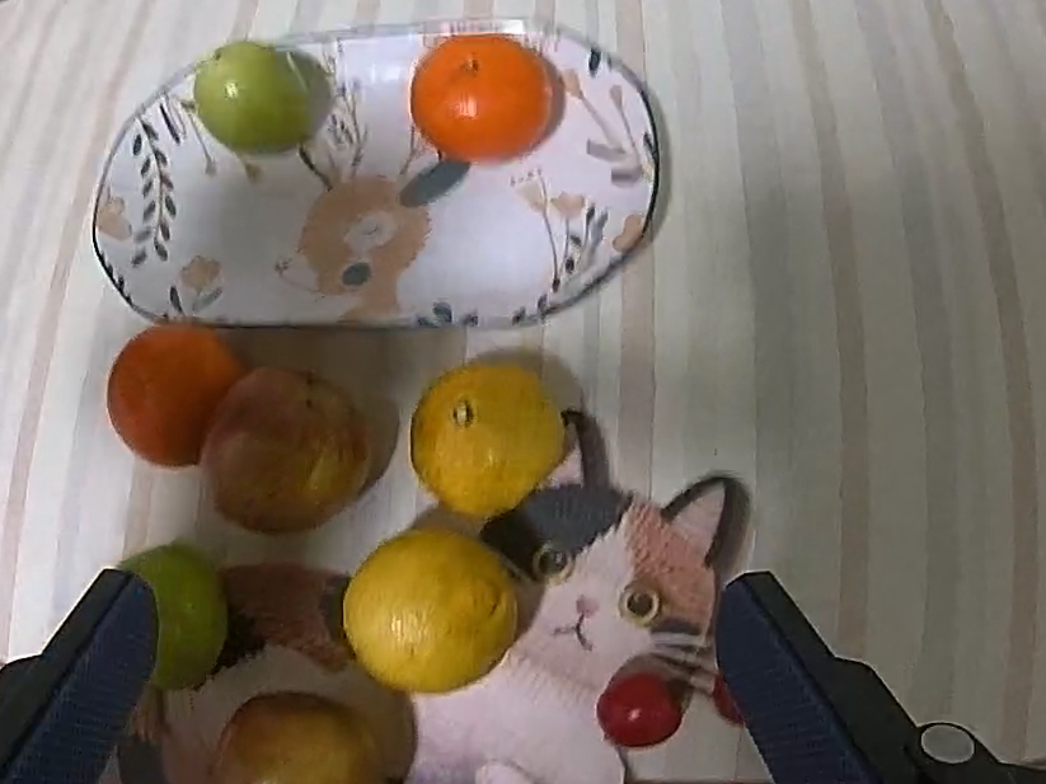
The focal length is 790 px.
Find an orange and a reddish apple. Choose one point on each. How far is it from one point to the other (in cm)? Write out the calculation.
Orange: pixel (481, 95), depth ≈ 31.7 cm
Reddish apple: pixel (287, 451), depth ≈ 28.2 cm
Difference in the image plane ≈ 16.2 cm
Depth difference = 31.7 - 28.2 = 3.5 cm
Total distance = √(difference in the image plane² + depth difference²) = √(16.2² + 3.5²) = 16.6 cm
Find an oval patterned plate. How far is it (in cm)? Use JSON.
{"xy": [567, 242], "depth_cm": 33.6}
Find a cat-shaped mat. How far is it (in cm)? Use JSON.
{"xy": [567, 648], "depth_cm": 29.6}
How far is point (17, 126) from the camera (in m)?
0.46
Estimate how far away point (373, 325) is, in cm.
32.5
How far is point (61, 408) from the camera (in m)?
0.38
